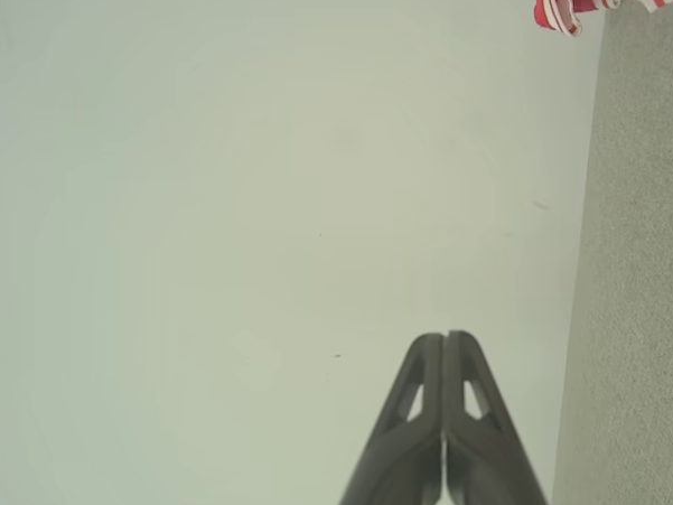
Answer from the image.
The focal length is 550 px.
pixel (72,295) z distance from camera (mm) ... 647
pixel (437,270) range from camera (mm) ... 607
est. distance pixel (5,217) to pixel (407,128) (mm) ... 408
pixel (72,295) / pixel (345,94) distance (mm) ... 354
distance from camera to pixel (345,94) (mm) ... 572
